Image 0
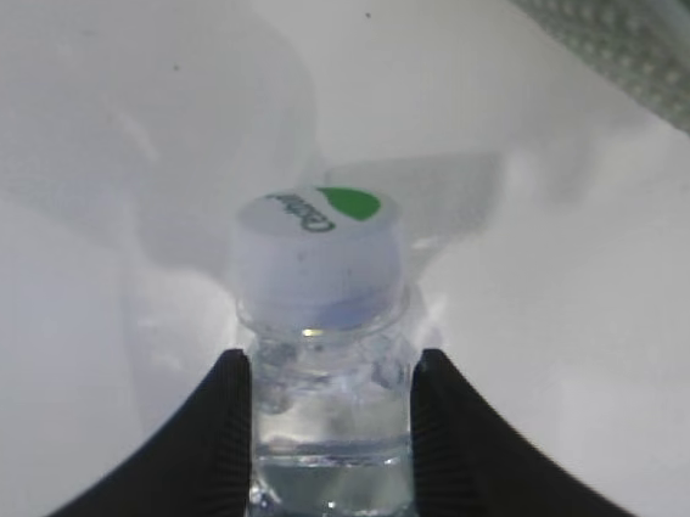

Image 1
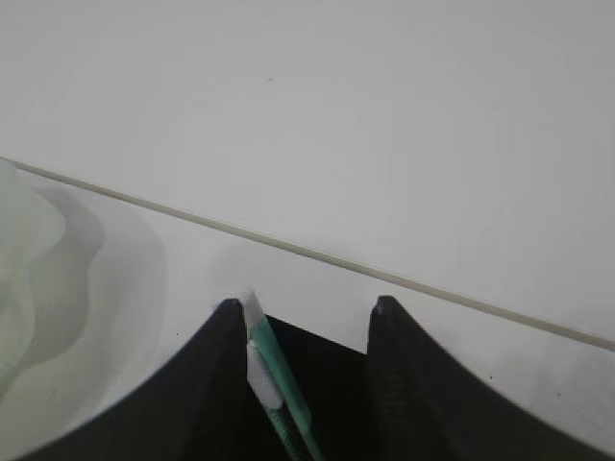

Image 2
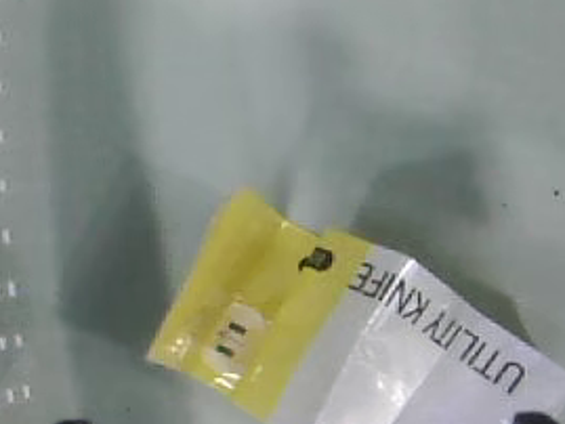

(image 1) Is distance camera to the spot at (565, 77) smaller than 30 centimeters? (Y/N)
N.

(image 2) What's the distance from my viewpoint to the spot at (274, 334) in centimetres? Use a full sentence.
The distance between the lens and the spot at (274, 334) is 19.5 centimeters.

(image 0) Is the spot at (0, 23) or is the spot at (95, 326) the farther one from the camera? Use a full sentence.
When the spot at (0, 23) and the spot at (95, 326) are compared by camera distance, the farther is the spot at (95, 326).

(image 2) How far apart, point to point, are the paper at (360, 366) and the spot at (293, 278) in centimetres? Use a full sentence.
From the paper at (360, 366) to the spot at (293, 278) it is 2.2 centimeters.

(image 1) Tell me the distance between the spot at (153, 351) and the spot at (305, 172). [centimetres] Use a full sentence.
The distance from the spot at (153, 351) to the spot at (305, 172) is 16.0 centimeters.

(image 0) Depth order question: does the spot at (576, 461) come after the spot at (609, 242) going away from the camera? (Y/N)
Y.

